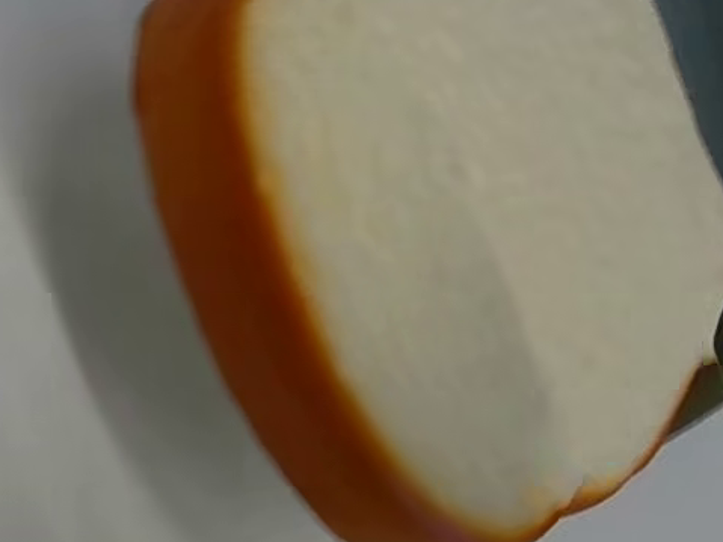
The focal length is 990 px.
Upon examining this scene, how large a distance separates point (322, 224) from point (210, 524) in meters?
0.076

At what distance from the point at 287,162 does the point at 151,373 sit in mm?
64

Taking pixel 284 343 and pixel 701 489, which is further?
pixel 701 489

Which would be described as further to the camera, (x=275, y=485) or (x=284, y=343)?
(x=275, y=485)

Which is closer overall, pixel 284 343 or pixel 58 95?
pixel 284 343

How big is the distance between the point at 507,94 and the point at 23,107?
8.3cm

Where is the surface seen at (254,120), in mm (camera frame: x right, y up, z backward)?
(-14, 19, -129)

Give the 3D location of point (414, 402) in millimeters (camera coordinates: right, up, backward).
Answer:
(7, -19, -139)

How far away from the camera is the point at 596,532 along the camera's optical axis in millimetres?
254

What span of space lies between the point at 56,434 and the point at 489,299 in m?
0.077

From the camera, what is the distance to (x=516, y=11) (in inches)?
6.77

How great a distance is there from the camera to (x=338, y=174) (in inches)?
5.40

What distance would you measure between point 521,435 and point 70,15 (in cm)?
10.9

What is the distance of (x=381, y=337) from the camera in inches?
5.40

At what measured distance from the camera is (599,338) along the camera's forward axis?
0.170m

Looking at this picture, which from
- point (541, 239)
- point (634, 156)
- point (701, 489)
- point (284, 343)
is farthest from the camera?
point (701, 489)

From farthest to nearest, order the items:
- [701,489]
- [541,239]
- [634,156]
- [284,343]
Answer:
[701,489] > [634,156] > [541,239] > [284,343]

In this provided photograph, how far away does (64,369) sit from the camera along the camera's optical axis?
0.167 m

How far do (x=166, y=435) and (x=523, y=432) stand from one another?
66 mm

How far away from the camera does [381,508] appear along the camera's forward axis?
0.461 ft

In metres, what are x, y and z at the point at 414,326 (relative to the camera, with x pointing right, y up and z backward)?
(0.007, -0.008, -0.142)

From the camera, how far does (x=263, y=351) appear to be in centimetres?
13.5

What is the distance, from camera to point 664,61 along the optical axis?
0.204 meters
